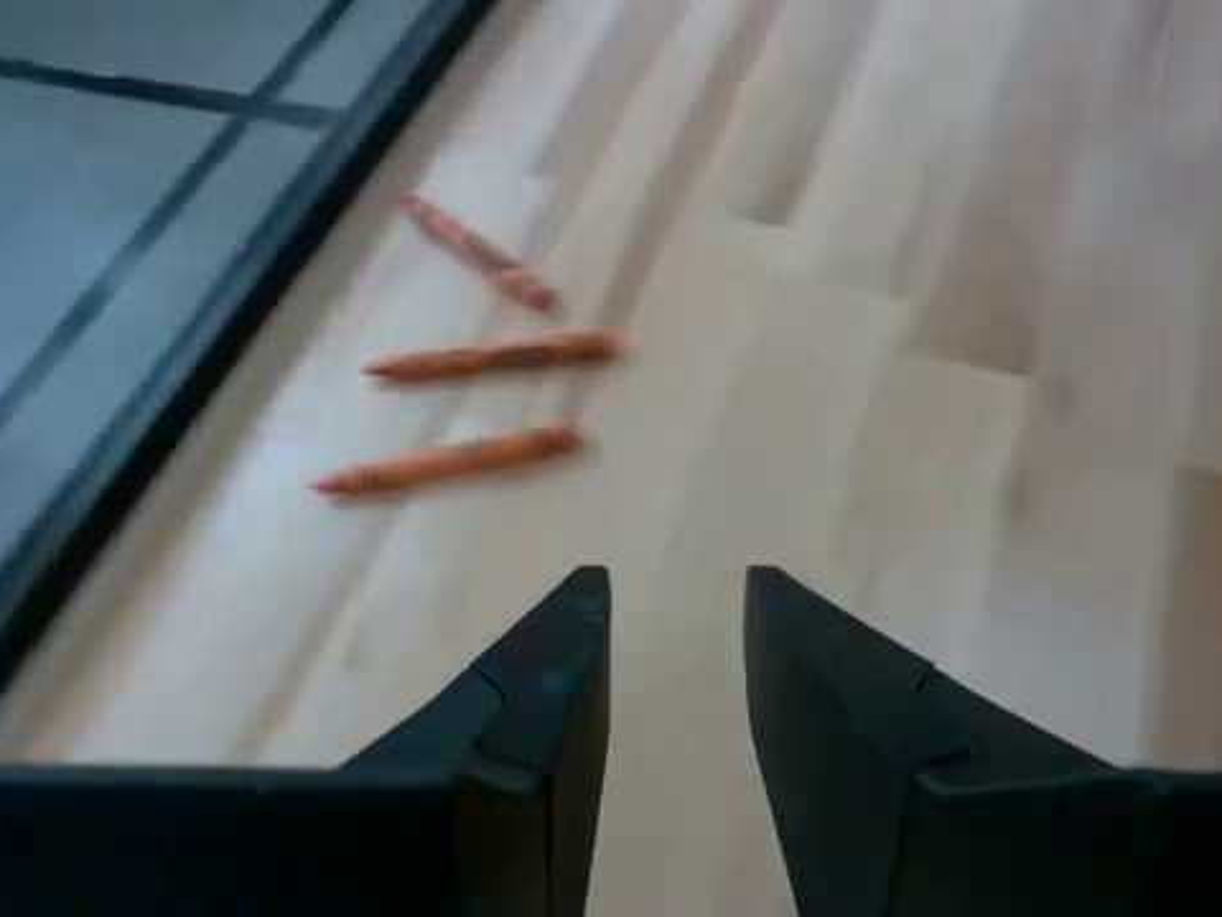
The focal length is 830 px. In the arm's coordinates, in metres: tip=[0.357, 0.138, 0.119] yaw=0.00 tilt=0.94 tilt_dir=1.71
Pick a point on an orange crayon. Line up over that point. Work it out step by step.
Orange crayon: pixel (446, 230)
Spot straight below the gripper: (745, 800)
Offset right in the picture ≈ -0.098 m
Offset up in the picture ≈ 0.217 m
Picture right, in the arm's axes = (cos(yaw), sin(yaw)) = (cos(0.00), sin(0.00)) = (1.000, 0.000)
Picture up, in the arm's axes = (-sin(yaw), cos(yaw)) = (0.000, 1.000)
Move = offset right × picture right + offset up × picture up = -0.098 × (1.000, 0.000) + 0.217 × (0.000, 1.000) = (-0.098, 0.217) m
Target = tip + move = (0.357, 0.138) + (-0.098, 0.217) = (0.259, 0.355) m
Length of the move = √((-0.098)² + 0.217²) = 0.238 m
Lined up before the move (within 0.02 m)? 0.238 ≥ 0.02, so no
